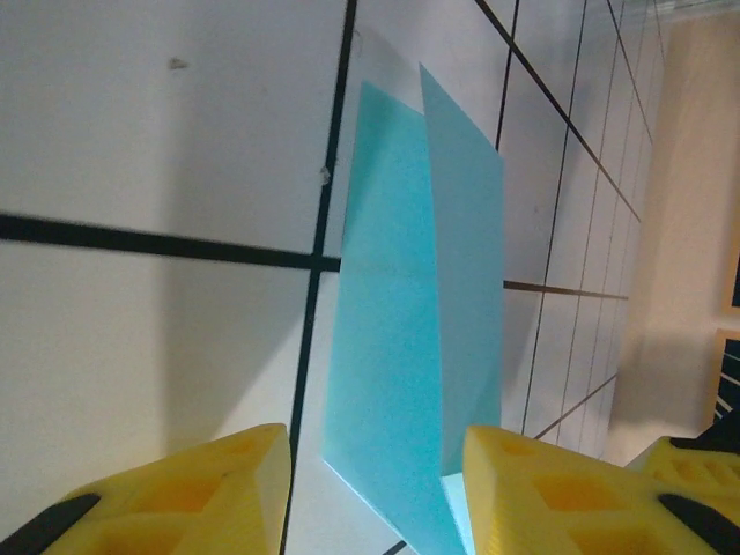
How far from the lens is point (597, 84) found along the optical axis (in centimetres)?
31.4

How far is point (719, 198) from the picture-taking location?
59.2 centimetres

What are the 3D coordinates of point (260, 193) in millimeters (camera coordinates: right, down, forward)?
(-23, -18, 96)

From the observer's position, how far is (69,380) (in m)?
0.071

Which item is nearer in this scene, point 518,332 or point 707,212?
point 518,332

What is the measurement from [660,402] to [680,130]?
374 mm

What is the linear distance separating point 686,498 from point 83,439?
0.301ft

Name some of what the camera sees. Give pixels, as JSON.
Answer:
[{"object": "creased paper", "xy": [405, 347]}]

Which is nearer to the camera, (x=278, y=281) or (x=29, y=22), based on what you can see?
(x=29, y=22)

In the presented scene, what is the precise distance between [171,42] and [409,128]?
0.247 feet

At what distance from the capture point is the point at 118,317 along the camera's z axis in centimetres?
7.6

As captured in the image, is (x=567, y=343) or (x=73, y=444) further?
(x=567, y=343)

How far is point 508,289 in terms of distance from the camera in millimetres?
223

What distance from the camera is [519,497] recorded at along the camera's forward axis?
6.4 cm

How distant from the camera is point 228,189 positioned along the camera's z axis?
9.0cm

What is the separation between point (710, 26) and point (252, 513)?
0.813 m

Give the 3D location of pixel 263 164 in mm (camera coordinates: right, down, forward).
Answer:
(-22, -24, 96)

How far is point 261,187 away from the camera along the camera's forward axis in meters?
0.096
